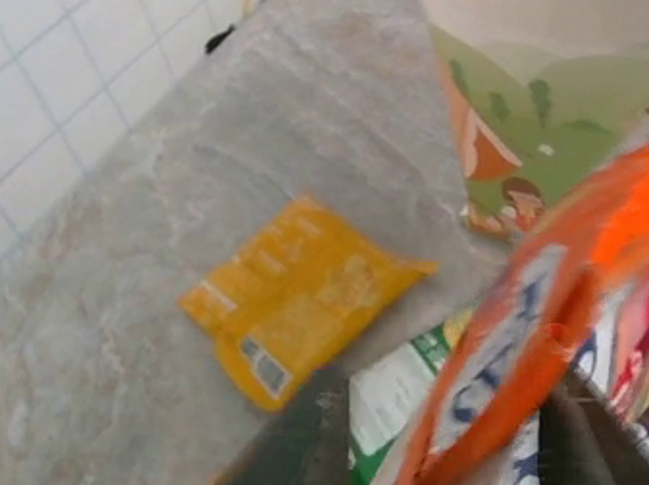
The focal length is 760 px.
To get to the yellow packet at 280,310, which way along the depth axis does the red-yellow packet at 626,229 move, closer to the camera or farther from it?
farther

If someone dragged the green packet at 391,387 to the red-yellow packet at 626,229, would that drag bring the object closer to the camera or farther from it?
closer

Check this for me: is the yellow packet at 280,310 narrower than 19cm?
Yes

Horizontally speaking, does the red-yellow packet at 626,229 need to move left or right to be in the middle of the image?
left

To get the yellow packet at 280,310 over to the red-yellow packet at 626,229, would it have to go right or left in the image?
right

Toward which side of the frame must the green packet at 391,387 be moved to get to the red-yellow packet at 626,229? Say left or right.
right

